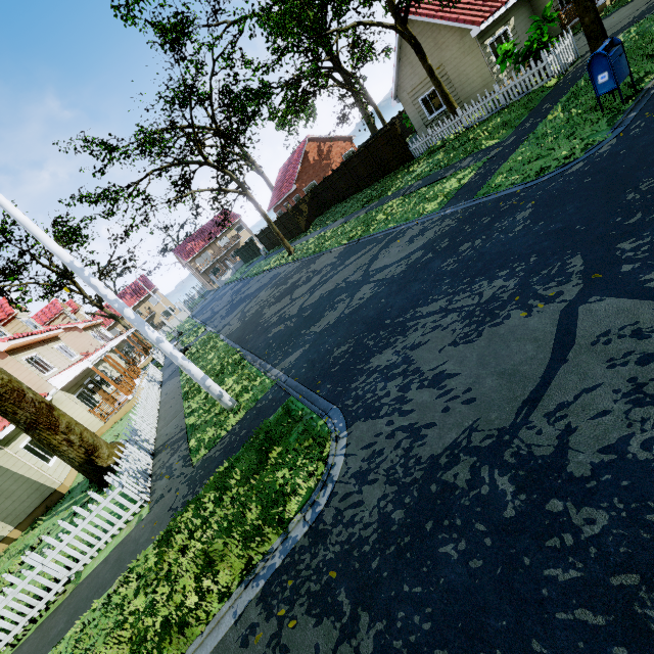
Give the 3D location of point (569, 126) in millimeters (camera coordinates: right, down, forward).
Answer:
(6210, -5138, 8367)

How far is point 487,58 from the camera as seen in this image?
1688cm

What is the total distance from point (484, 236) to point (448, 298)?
2024mm

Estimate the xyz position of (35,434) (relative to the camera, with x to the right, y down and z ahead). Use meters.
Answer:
(-8.95, 3.31, 10.03)

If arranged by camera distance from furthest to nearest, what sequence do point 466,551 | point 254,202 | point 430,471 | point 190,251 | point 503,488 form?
point 190,251
point 254,202
point 430,471
point 503,488
point 466,551

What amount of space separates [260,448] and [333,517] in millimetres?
2539

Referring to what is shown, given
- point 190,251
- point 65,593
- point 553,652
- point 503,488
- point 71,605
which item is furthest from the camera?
point 190,251

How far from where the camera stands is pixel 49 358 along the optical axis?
62.7ft

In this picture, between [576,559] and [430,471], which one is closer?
[576,559]

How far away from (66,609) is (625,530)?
9.11m

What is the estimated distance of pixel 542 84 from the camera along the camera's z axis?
12797mm

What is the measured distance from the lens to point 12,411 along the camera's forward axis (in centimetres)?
968

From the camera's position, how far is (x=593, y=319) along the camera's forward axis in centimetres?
373

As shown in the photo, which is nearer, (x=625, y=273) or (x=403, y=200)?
(x=625, y=273)

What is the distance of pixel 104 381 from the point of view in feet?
76.1

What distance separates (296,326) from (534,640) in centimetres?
914

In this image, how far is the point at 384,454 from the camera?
4.22 metres

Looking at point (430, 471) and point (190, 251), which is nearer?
point (430, 471)

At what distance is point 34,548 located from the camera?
10.0 meters

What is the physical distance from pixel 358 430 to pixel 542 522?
8.52 ft

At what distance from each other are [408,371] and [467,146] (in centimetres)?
1249

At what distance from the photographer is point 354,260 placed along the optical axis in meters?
12.4

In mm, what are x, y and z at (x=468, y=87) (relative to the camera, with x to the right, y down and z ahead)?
(7946, -13454, 18359)
